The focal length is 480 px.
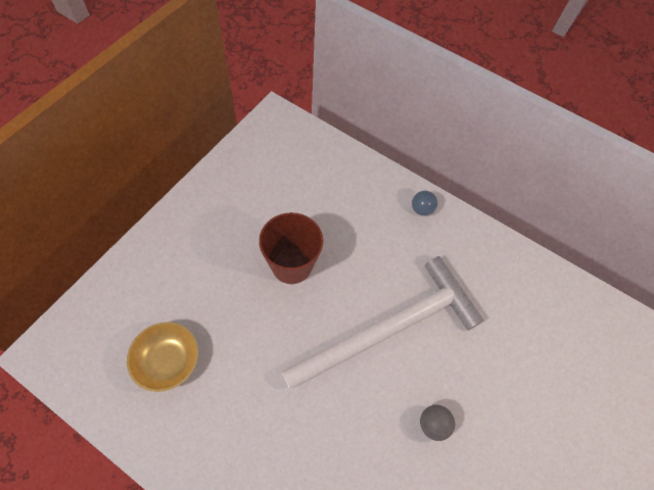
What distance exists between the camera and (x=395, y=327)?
646 millimetres

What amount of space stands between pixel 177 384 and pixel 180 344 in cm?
6.0

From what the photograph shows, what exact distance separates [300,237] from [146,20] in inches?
15.34

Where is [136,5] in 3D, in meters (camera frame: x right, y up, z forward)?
(-0.742, 0.934, 1.859)

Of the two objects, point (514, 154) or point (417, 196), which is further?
point (514, 154)

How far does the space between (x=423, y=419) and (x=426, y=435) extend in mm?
20

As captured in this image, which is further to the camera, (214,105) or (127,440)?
(214,105)

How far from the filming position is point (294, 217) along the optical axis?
654mm

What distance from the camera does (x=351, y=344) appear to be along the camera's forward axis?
2.067 ft

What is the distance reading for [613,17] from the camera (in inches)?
78.12

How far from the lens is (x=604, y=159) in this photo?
2.424 feet

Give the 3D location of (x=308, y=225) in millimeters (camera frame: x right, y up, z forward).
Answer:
(-26, 27, 656)

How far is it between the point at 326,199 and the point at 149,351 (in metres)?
0.34

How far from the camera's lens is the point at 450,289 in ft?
2.21

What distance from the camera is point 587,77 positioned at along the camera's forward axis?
182.0 centimetres

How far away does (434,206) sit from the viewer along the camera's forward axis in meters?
0.73

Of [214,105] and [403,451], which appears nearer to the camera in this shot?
[403,451]

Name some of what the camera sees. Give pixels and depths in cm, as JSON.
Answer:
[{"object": "bowl", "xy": [161, 356], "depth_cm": 63.1}, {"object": "ball", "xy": [437, 423], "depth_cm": 57.6}, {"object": "cup", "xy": [290, 246], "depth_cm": 70.9}, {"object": "hammer", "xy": [391, 325], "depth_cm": 64.5}]
